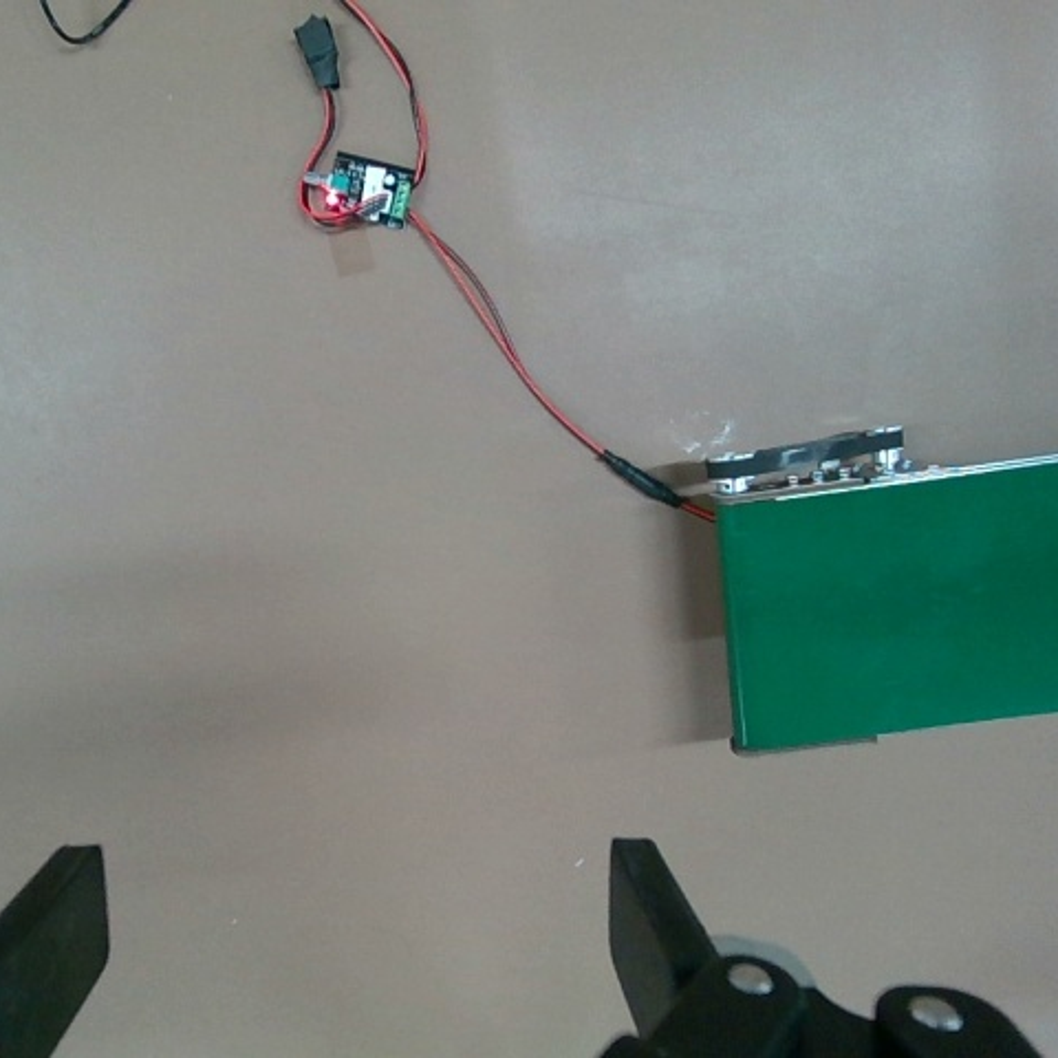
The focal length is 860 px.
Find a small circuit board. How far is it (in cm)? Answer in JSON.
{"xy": [358, 181], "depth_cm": 50.8}
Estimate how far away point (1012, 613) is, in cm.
48.2
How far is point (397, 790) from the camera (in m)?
0.59
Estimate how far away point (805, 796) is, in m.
0.58
